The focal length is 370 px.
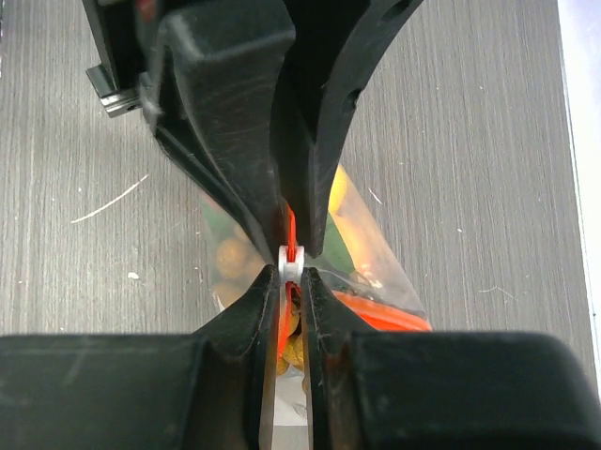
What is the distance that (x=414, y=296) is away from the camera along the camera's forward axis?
0.424 meters

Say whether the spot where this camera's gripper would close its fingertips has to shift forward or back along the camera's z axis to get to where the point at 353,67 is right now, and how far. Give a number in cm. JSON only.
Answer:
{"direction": "back", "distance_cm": 5.1}

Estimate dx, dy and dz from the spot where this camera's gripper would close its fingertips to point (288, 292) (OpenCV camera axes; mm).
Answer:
(0, 6, -8)

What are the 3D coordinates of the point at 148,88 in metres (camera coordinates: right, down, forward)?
(-0.039, -0.038, 0.099)

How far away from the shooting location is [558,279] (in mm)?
499

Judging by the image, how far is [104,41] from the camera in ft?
0.314

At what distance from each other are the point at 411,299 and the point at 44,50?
1.475ft

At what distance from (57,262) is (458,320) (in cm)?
43.4

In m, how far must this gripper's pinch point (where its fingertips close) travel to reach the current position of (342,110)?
0.067

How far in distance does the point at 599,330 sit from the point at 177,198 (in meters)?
0.591

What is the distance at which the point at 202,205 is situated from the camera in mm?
366

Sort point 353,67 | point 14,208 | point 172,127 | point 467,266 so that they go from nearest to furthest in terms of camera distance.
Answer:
1. point 353,67
2. point 172,127
3. point 14,208
4. point 467,266

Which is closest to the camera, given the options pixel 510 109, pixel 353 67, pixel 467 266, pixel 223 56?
pixel 223 56

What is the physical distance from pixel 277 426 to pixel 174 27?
0.383 metres

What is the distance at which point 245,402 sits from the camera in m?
0.060

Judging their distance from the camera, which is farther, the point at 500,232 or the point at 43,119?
the point at 500,232

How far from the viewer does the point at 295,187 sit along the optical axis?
0.483ft

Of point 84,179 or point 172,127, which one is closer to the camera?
point 172,127

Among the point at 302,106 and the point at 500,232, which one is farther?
the point at 500,232

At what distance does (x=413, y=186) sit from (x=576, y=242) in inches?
10.79

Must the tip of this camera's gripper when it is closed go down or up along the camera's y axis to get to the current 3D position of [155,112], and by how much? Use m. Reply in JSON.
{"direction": "up", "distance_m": 0.052}

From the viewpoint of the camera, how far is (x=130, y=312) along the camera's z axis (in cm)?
33.9

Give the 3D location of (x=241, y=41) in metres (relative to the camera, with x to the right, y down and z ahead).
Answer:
(-0.010, -0.033, 0.065)

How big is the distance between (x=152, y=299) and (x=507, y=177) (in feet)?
1.526

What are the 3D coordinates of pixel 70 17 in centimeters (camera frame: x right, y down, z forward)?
(-21.6, -20.4, 35.1)

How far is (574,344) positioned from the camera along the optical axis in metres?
0.494

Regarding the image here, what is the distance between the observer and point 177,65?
0.213 ft
